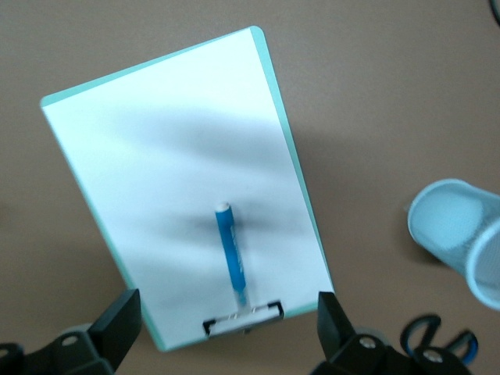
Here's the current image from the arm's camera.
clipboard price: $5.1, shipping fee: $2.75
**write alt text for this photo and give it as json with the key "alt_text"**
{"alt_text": "a blue marker lying on a clipboard with white paper, next to a light blue cup and scissors on a brown surface, with black gripper fingers in front"}

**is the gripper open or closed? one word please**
open

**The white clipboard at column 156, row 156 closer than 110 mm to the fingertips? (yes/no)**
no

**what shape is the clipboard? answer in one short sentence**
it's a rectangle with rounded corners.

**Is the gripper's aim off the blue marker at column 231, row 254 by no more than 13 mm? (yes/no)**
no

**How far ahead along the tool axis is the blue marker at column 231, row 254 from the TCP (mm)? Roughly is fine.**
approx. 154 mm

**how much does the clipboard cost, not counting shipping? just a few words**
it costs $5.1

